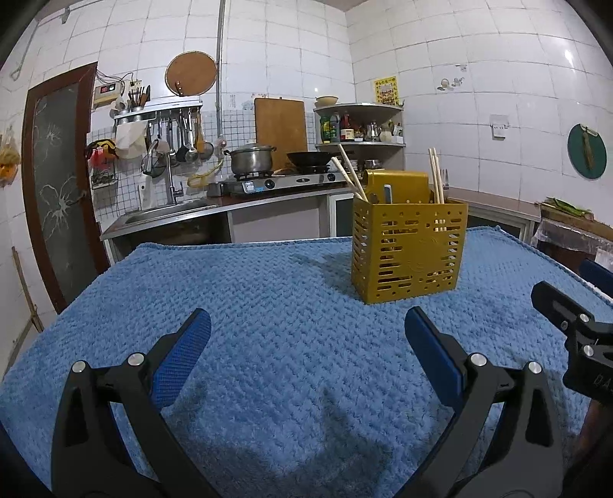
Along the viewing direction, how far away is the spot at pixel (282, 92) (m)? Leave out the unit. 1.59
is the spot at pixel (381, 158) further away than 1 m from cam
Write 1 for yes and 0 for no. 1
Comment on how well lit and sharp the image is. Bright and mostly sharp.
From where the camera is, is the spot at pixel (168, 212) the more distant one compared to the spot at pixel (323, 220)? Write 1 for yes and 0 for no. 0
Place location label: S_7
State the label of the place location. S_7
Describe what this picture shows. A gripper's black jaws with blue pads reach over a table covered in blue textured cloth, with a basket of sticks on it and a white-tiled kitchen with a stove, pots and hanging utensils behind.
Say which is more distant from the camera: the spot at pixel (258, 267) or the blue towel at (268, 291). spot at pixel (258, 267)
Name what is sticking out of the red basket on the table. The basket is yellow; pale sticks poke out.
